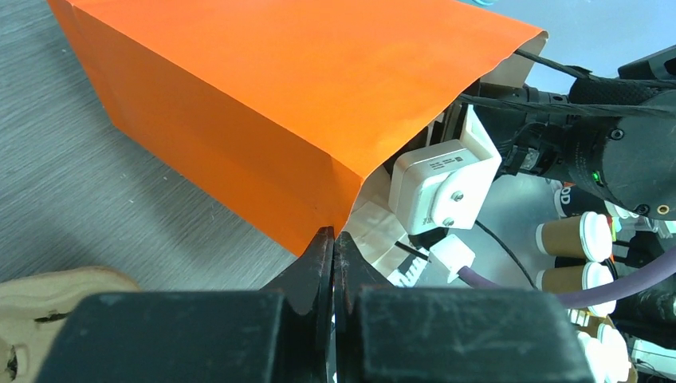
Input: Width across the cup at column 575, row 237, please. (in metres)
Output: 0.073 metres
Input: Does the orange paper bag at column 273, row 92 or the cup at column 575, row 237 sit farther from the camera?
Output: the cup
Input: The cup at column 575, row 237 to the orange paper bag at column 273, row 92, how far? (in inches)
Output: 26.2 inches
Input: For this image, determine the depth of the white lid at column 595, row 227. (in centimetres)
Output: 60.9 centimetres
